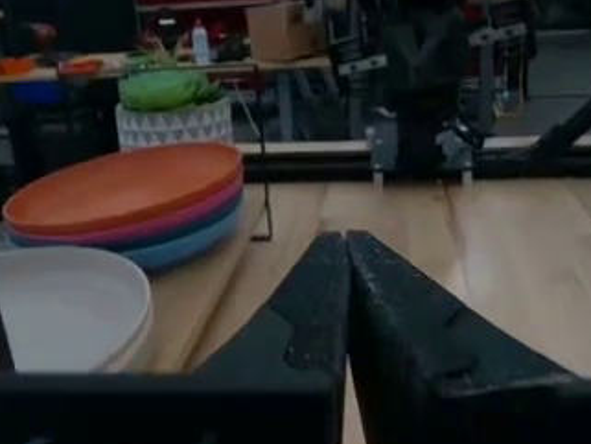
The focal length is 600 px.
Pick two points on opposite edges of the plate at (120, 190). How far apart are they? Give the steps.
Real size ≈ 18.4 cm
Edges: (5, 210), (240, 169)
Size in pixels = √((240 − 5)² + (210 − 169)²) = 239 px
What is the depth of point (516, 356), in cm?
6.3
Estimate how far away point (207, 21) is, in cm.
363.0
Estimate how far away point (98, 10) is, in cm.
424.2
